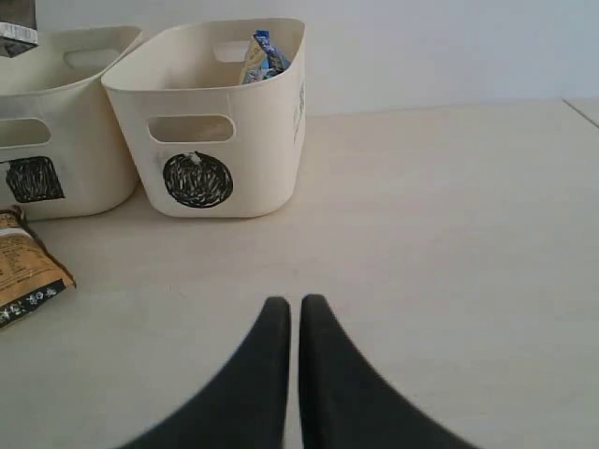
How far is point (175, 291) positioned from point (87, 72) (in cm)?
40.2

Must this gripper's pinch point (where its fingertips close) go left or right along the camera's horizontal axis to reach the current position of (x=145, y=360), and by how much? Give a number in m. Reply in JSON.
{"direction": "left", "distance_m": 0.112}

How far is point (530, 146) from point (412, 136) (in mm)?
139

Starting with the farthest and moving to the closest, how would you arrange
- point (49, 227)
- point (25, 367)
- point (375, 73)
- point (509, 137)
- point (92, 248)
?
point (375, 73)
point (509, 137)
point (49, 227)
point (92, 248)
point (25, 367)

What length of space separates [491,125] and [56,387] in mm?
559

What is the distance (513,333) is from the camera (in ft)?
1.090

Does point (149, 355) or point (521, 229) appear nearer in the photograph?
point (149, 355)

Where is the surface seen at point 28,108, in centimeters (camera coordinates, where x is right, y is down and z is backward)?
(-24.6, -8.5, -42.2)

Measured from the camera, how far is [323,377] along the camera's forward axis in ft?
0.260

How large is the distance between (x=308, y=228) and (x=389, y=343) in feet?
0.508

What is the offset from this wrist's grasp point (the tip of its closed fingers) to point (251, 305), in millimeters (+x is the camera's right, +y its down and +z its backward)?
(-39, 51, -256)

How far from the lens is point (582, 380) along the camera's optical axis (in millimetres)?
297

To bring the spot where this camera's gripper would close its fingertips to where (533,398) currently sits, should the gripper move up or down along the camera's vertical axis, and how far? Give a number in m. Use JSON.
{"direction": "down", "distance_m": 0.090}

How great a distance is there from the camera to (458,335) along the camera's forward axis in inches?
13.18

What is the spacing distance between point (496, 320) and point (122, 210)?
390 mm

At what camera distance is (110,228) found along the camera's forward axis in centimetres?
48.6

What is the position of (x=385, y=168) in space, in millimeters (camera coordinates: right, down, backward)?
(100, -40, -541)

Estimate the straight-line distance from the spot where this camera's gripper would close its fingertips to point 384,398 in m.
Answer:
0.049

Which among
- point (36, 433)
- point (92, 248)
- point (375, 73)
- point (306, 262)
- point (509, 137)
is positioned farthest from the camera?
point (375, 73)

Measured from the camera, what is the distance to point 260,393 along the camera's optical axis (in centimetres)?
7.3

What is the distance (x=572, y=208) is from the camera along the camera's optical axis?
44.9 cm

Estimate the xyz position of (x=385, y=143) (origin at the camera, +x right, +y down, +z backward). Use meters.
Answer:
(0.110, -0.077, -0.595)

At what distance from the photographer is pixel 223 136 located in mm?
431

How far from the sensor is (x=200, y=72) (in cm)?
61.8

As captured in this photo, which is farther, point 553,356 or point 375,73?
point 375,73

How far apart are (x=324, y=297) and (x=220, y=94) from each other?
0.619 feet

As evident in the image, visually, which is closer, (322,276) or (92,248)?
(322,276)
